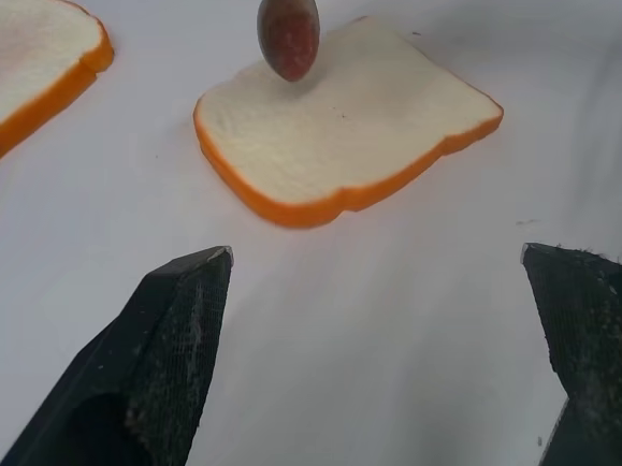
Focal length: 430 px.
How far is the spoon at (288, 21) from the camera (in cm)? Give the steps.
Real span ≈ 2.6 cm
Opposite edges: (257, 21), (319, 21)
Span in pixels = 319 - 257 = 62 px
Distance = focal length * real span / span in pixels = 430 * 2.6 / 62 = 18.0 cm
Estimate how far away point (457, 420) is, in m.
0.14
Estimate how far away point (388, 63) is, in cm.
23.3
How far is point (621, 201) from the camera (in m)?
0.20
